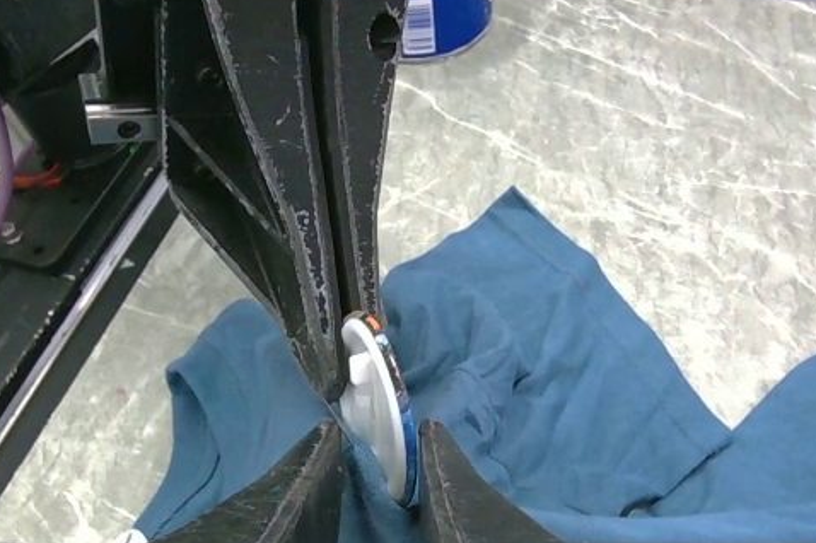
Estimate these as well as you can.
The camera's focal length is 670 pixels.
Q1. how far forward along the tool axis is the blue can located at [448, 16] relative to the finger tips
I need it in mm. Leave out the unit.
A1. 369

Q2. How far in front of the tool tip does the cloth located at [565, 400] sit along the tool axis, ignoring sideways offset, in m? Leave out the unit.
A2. 0.105

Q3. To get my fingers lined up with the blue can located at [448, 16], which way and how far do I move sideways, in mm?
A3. right: 32

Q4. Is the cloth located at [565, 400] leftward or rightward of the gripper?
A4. right

